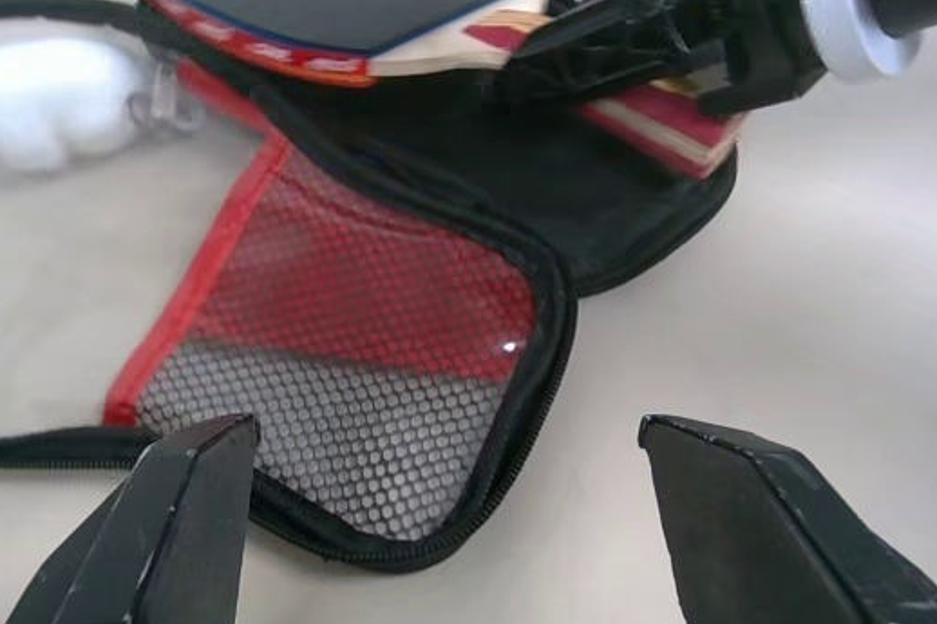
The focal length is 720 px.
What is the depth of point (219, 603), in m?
0.08
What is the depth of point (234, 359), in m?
0.22
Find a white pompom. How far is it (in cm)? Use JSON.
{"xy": [46, 102], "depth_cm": 25.8}
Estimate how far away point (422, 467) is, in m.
0.19
